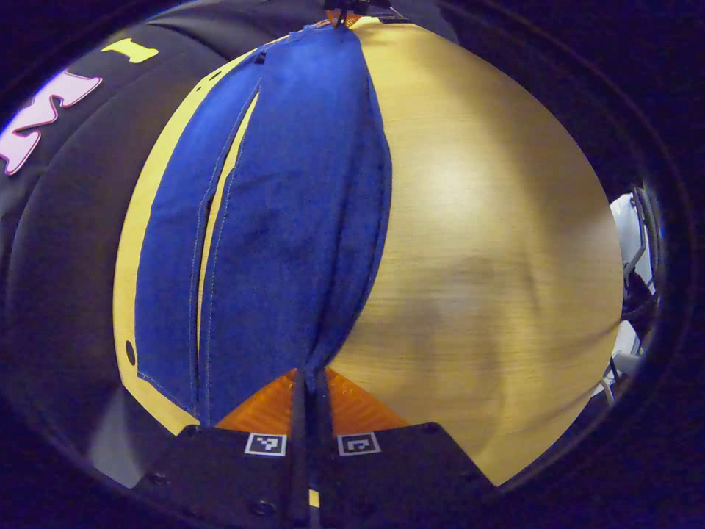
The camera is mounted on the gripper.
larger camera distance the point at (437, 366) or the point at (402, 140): the point at (402, 140)
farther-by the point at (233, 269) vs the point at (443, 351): 0.05 m
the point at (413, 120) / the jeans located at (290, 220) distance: 0.15 m
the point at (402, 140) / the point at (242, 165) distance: 0.16 m
